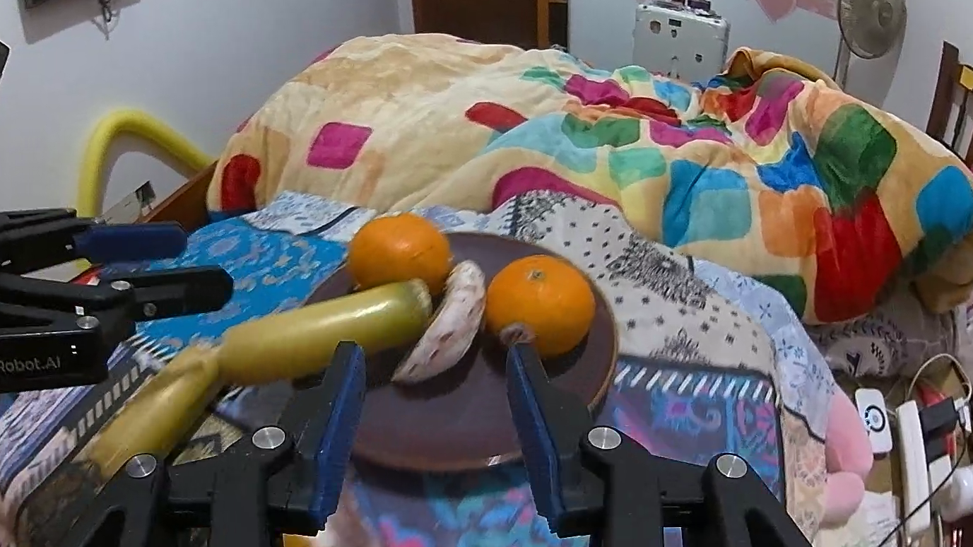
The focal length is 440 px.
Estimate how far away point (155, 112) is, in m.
1.15
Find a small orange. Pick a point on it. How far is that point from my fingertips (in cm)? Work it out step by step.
Where the fingertips would meet: at (435, 371), depth ≈ 12.9 cm
Small orange: at (536, 296), depth ≈ 22.3 cm
Ahead = object depth − fingertip depth = 22.3 − 12.9 = 9.4 cm
Right of the fingertips ≈ 5.4 cm
Down from the fingertips ≈ -1.3 cm
Straight-line distance = √(ahead² + right² + down²) = √(9.4² + 5.4² + (-1.3)²) = 10.9 cm
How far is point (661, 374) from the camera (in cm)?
22.8
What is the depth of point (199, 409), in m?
0.22
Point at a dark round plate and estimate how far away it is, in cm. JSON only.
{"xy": [450, 421], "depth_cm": 21.4}
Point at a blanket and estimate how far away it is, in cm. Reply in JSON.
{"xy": [771, 175], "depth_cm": 46.9}
